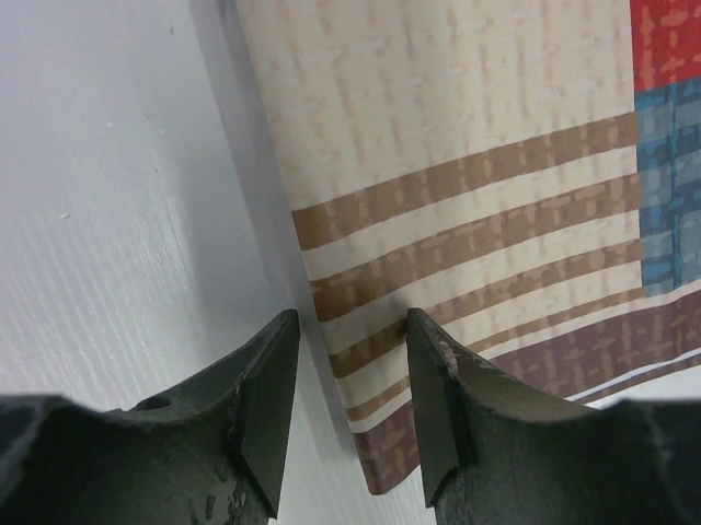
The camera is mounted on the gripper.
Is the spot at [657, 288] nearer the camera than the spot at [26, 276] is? No
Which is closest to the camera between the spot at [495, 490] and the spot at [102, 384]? The spot at [495, 490]
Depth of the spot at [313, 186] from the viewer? Around 13.0 cm
